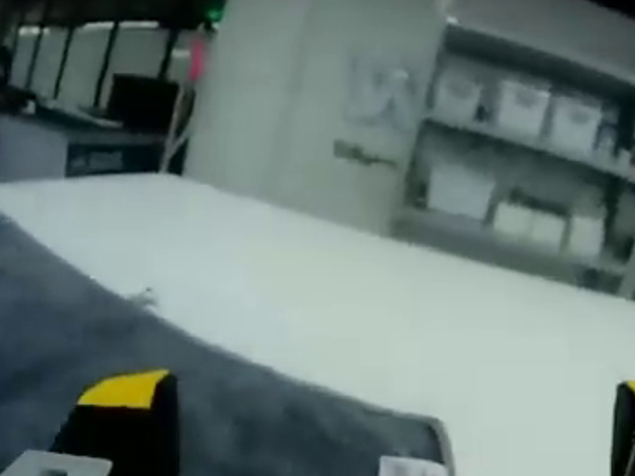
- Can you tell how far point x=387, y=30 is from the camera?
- 270.7cm.
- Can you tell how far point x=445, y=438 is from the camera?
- 29.5cm.
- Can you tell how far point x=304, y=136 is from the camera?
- 301.7cm.
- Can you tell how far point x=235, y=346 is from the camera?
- 39.3cm.
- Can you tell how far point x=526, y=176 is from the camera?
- 263.8cm.
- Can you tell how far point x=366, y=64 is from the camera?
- 280.4cm.
